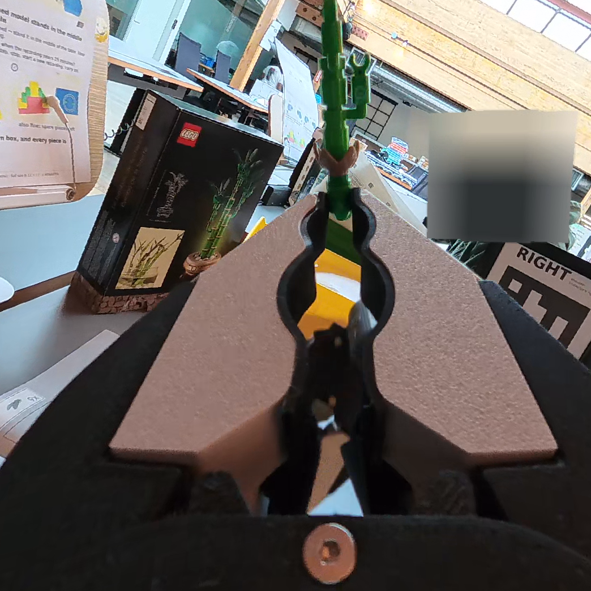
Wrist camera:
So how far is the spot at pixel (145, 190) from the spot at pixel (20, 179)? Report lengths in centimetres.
Roughly 12 cm in a straight line.

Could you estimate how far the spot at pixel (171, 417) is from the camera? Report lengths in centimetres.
I'd estimate 7 cm.

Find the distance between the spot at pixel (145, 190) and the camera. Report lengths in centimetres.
Roughly 51 cm.

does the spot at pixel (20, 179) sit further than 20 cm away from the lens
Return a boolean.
True

